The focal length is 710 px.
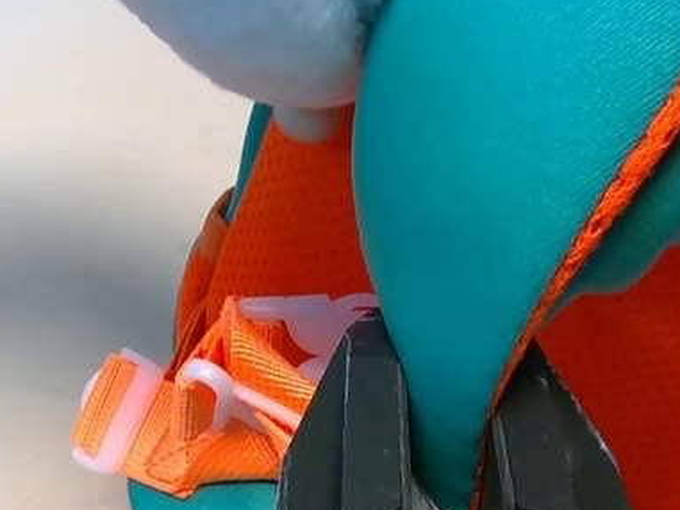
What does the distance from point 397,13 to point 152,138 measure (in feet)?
1.108

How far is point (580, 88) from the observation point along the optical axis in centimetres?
7.7

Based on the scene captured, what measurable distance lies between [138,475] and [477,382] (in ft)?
0.313

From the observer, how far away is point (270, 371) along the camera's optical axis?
13.7 cm

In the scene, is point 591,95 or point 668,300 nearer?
point 591,95

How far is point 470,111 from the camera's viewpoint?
0.086 m

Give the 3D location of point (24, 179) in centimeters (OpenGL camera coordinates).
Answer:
(-15.5, 3.7, -35.3)

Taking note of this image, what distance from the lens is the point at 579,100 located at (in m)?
0.077

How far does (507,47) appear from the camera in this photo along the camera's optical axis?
0.267ft

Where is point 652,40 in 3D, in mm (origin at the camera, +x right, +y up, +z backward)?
(33, 22, -72)

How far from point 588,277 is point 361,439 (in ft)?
0.118

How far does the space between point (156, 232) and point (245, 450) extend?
0.217m

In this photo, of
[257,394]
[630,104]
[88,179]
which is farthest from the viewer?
[88,179]

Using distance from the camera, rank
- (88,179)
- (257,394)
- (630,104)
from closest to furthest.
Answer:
1. (630,104)
2. (257,394)
3. (88,179)

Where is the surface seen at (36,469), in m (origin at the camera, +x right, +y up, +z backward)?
(-0.100, -0.071, -0.231)

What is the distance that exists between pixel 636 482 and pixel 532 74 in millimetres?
111

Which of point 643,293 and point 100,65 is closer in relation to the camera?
point 643,293

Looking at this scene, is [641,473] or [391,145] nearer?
[391,145]

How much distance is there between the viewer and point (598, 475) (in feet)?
0.270

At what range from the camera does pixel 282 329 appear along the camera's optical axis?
158 mm

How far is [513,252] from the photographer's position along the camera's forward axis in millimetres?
86

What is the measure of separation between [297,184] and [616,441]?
0.092 metres

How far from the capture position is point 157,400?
0.165 meters
